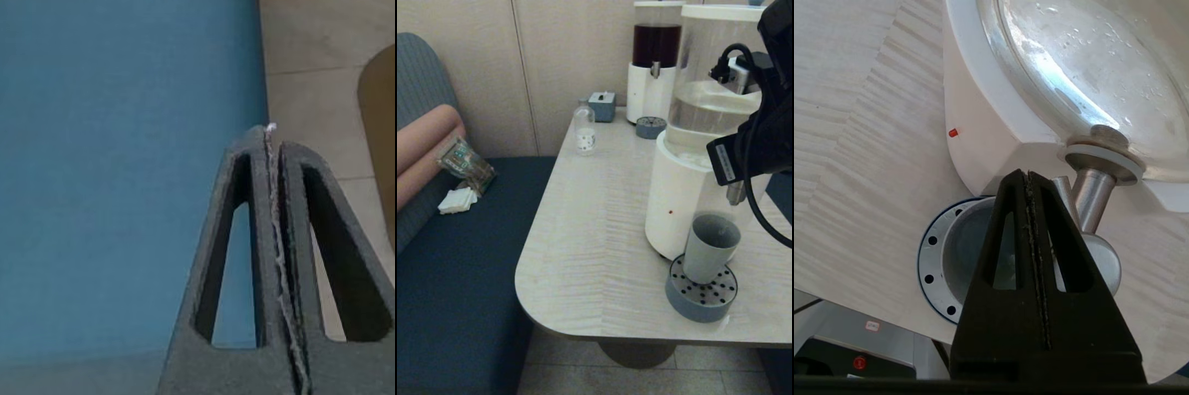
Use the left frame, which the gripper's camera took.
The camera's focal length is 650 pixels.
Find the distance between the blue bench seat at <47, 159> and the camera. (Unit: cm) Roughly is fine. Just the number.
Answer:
75
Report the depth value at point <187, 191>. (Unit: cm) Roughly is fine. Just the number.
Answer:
69
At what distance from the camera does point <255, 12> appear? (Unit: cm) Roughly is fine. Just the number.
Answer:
91
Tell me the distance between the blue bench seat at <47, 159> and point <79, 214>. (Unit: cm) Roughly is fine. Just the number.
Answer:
10
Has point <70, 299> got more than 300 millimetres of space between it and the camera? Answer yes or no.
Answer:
Yes.
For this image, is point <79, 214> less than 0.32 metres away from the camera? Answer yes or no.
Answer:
No.
